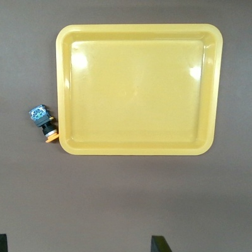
1. Would a ruler show the yellow tray located at (62, 88) as wider than 200 millimeters? Write 1 for yes and 0 for no.
1
2. For this image, determine the depth of the yellow tray located at (62, 88). I need it in mm.
~510 millimeters
